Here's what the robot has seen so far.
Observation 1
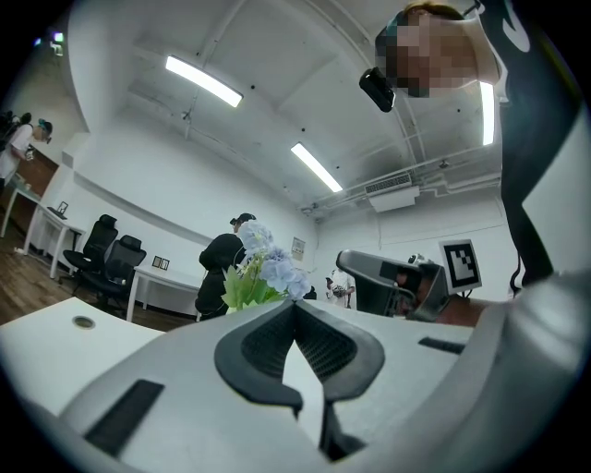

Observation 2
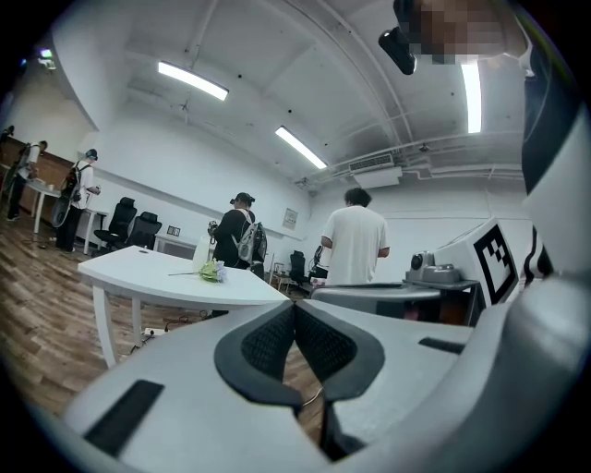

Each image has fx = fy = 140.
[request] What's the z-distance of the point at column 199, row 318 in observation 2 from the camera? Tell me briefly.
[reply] It's roughly 1.44 m from the lens.
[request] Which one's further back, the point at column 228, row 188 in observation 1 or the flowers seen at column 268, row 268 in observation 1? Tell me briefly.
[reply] The point at column 228, row 188 in observation 1 is the more distant one.
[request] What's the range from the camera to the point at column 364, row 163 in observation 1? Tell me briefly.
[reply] The point at column 364, row 163 in observation 1 sits about 2.45 m away.
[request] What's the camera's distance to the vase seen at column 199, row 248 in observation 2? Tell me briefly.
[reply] 0.68 m from the camera.
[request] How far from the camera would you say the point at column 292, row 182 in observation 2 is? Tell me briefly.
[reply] It's 3.94 m away.
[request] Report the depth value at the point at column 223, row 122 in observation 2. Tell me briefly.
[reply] I'd say 2.34 m.
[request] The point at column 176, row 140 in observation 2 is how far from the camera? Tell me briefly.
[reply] About 2.10 m from the camera.
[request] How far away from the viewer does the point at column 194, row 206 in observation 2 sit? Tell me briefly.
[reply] The point at column 194, row 206 in observation 2 sits about 2.60 m away.
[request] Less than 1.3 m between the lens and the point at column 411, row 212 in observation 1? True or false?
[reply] false
